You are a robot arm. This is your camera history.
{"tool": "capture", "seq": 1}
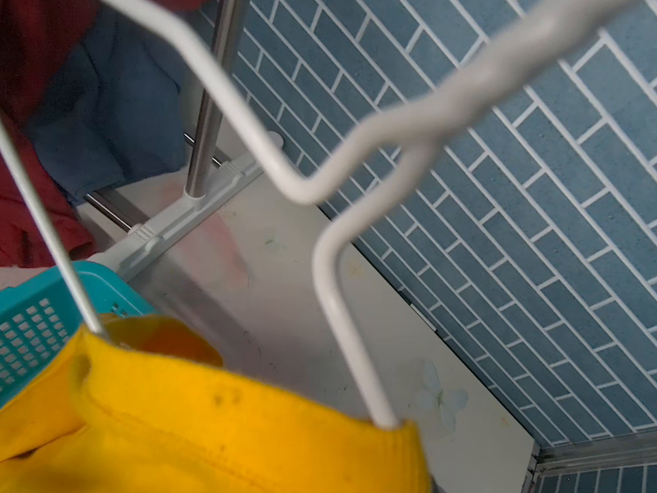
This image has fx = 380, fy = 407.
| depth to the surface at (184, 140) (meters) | 0.620 |
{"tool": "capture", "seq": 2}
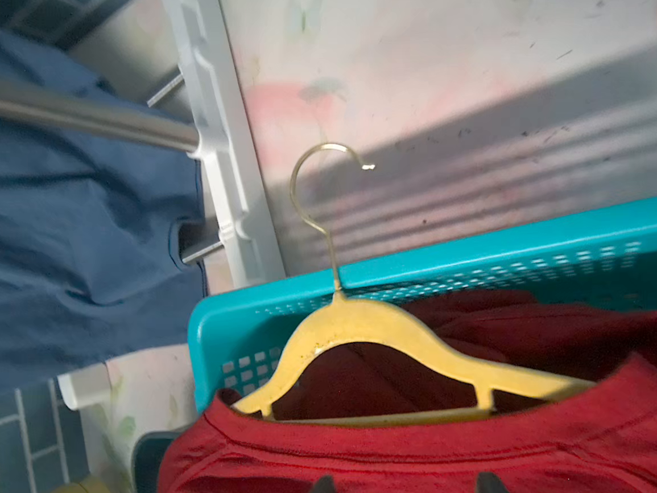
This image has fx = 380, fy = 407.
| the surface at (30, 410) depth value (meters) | 0.656 |
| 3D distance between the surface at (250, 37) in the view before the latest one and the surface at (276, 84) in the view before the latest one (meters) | 0.071 |
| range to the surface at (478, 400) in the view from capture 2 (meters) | 0.172 |
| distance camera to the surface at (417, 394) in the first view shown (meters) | 0.617 |
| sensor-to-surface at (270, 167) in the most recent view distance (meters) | 0.387 |
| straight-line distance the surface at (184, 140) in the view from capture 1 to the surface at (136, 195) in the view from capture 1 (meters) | 0.102 |
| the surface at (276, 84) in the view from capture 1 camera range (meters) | 0.659 |
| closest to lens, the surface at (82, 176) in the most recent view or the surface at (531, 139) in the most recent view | surface at (531, 139) in the most recent view |
